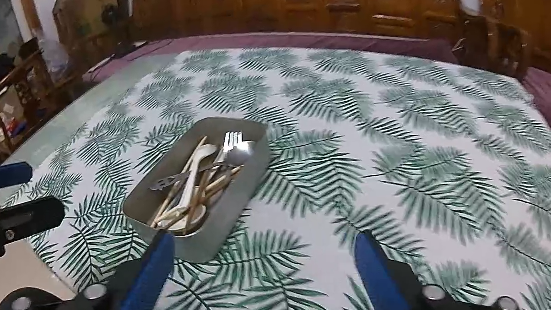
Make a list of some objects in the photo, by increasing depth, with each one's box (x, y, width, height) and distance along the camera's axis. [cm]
gray rectangular container: [123, 117, 147, 146]; 27.8 cm
white spoon: [159, 144, 58, 77]; 41.2 cm
silver metal spoon: [150, 141, 105, 49]; 41.4 cm
silver metal fork: [215, 131, 28, 32]; 42.9 cm
purple seat cushion: [84, 33, 373, 49]; 99.4 cm
clear plastic bag: [34, 30, 36, 52]; 148.1 cm

